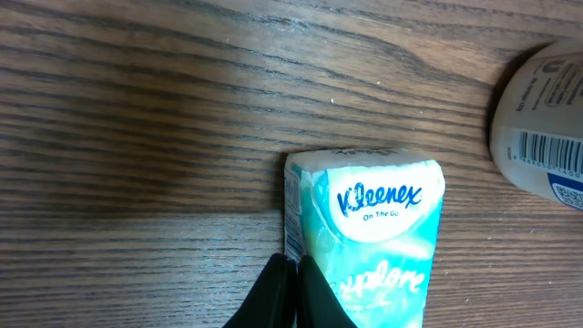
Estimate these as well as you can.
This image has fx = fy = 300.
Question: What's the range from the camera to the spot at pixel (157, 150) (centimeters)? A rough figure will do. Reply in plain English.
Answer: The range from the camera to the spot at pixel (157, 150) is 10 centimeters.

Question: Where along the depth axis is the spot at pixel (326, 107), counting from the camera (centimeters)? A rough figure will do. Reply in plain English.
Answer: The spot at pixel (326, 107) sits 11 centimeters from the camera.

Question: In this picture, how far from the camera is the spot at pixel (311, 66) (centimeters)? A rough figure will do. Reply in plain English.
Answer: Along the camera's viewing axis, the spot at pixel (311, 66) is 10 centimeters out.

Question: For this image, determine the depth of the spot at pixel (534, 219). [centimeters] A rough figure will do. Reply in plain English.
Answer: The spot at pixel (534, 219) has a depth from the camera of 16 centimeters.

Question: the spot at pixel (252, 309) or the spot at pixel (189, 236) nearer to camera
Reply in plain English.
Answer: In the depth comparison of the spot at pixel (252, 309) and the spot at pixel (189, 236), the closer one is the spot at pixel (252, 309).

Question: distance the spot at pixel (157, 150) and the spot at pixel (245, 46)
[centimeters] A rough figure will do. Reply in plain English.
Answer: Straight-line distance, the spot at pixel (157, 150) to the spot at pixel (245, 46): 5 centimeters.

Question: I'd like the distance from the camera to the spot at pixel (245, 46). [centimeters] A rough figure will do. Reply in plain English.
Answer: The picture puts the spot at pixel (245, 46) at a depth of 10 centimeters.

